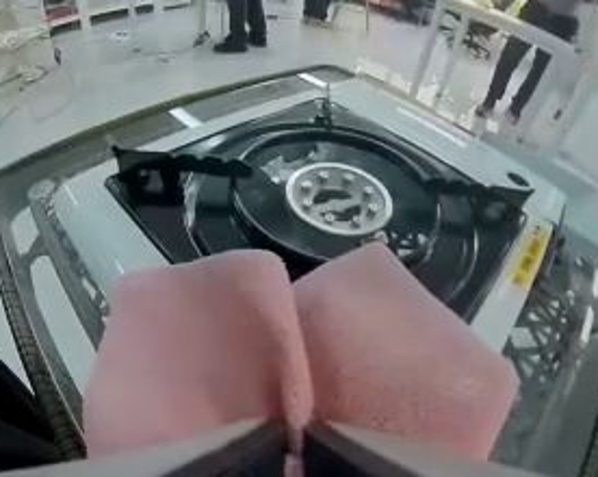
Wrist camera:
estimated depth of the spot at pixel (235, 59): 241 cm
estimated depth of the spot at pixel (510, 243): 19 cm
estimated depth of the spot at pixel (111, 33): 281 cm
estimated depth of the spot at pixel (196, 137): 23 cm
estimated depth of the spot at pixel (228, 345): 12 cm
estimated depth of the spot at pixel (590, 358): 22 cm
